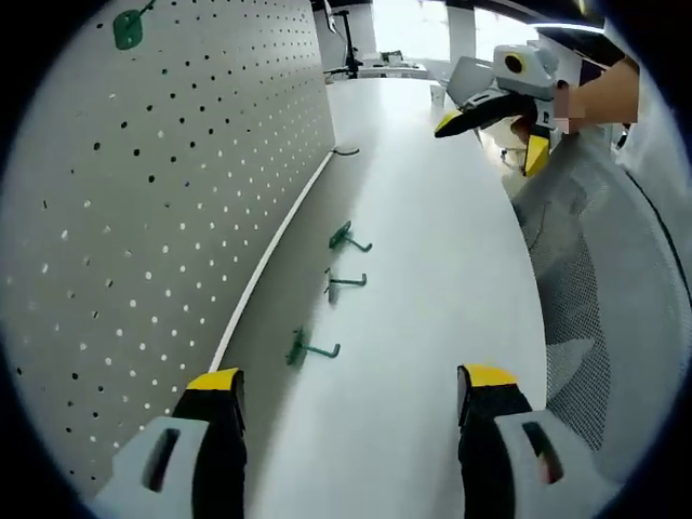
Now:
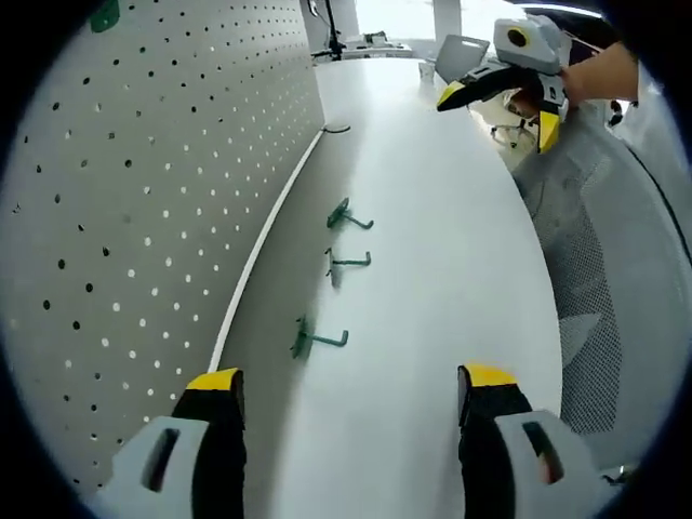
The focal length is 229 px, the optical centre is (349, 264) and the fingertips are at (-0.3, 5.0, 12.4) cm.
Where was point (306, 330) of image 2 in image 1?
[302, 341]
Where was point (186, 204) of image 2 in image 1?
[201, 219]
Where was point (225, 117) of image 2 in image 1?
[239, 139]
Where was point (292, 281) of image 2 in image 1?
[293, 296]
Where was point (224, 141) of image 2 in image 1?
[238, 162]
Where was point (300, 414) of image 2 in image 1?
[293, 419]
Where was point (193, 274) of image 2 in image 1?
[203, 281]
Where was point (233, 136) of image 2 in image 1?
[246, 157]
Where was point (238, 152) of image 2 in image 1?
[250, 173]
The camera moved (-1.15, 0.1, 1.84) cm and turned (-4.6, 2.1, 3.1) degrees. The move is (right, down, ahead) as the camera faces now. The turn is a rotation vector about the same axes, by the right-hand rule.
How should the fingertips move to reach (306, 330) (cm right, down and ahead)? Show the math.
In image 1: (302, 341)
Lens distortion: small
With the camera's turn undone = (302, 341) rotated by (4.6, -2.1, -3.1) degrees = (298, 324)
Parallax in x = 298 - 306 = -8 px, too small to triangulate
Estimated depth: about 20.2 cm
Right of the camera: about -4.0 cm
Down from the camera: about 6.1 cm
Offset = (right, down, depth) - fingertips = (-4.0, 6.1, 20.2) - (-0.3, 5.0, 12.4) = (-3.7, 1.1, 7.8) cm
If I closed now, would that point be between the fingertips? no
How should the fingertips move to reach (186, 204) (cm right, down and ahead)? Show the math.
In image 1: (201, 219)
Lens distortion: too large to triangulate
Estimated depth: about 14.6 cm
Right of the camera: about -13.1 cm
Down from the camera: about -4.8 cm
Offset = (right, down, depth) - fingertips = (-13.1, -4.8, 14.6) - (-0.3, 5.0, 12.4) = (-12.8, -9.8, 2.2) cm
If I closed now, would that point be between the fingertips? no
